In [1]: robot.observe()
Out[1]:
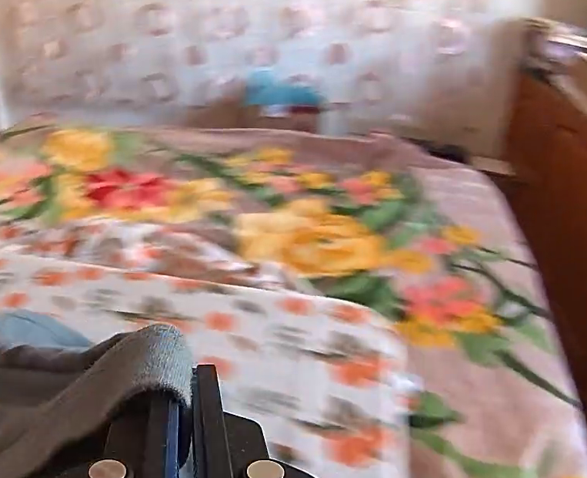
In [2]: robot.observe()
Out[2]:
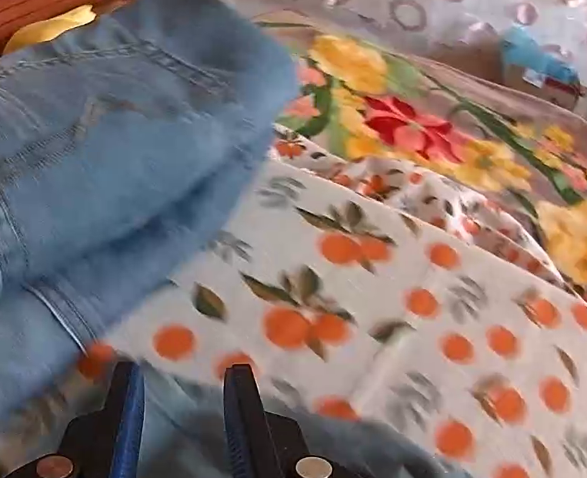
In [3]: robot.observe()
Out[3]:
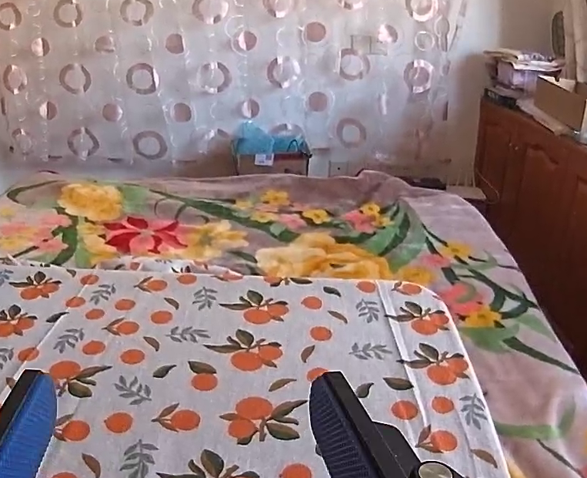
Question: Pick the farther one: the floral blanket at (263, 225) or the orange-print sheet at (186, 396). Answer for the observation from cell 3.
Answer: the floral blanket

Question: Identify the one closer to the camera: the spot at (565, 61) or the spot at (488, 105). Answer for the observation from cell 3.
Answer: the spot at (565, 61)

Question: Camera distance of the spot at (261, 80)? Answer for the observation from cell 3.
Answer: about 207 cm

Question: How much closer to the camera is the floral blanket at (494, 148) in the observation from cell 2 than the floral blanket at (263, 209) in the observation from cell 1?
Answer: 15 cm

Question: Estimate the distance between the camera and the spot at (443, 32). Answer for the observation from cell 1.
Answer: about 179 cm

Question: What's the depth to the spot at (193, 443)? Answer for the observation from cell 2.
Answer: about 17 cm

